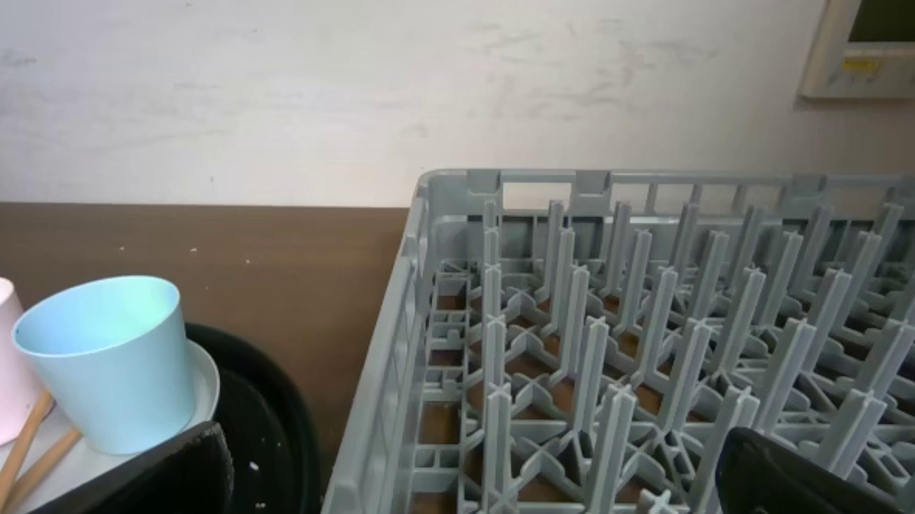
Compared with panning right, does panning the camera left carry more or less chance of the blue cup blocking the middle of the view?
more
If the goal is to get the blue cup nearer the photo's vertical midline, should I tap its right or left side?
left
